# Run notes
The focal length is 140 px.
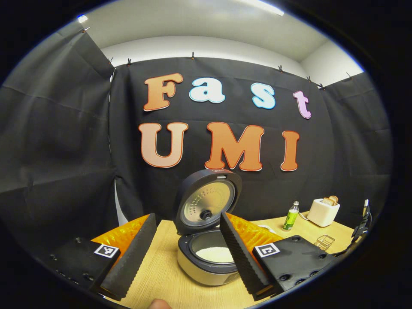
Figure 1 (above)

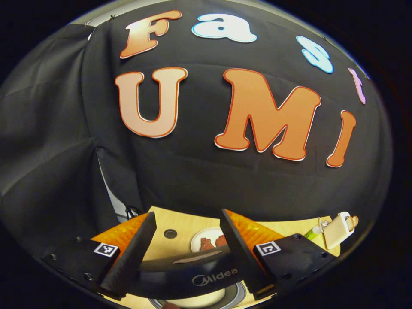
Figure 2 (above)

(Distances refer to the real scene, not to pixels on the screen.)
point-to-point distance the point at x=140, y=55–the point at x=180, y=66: 18.0 cm
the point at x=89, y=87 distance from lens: 40.1 cm
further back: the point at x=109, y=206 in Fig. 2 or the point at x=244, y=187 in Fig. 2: the point at x=109, y=206 in Fig. 2
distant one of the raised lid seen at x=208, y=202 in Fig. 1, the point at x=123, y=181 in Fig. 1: the point at x=123, y=181 in Fig. 1
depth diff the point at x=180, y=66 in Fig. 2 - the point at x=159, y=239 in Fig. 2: -7.9 cm
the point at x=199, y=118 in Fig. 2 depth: 42.7 cm
